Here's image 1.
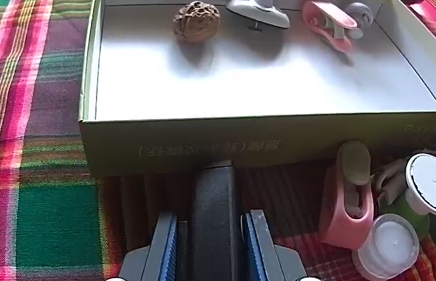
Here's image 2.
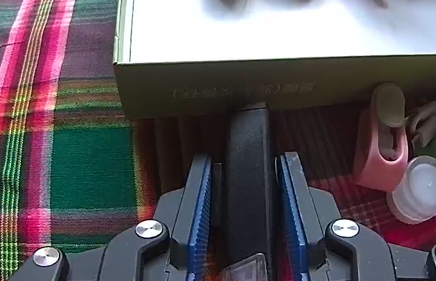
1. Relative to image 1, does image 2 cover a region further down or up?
down
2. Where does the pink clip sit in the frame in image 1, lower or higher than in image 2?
lower
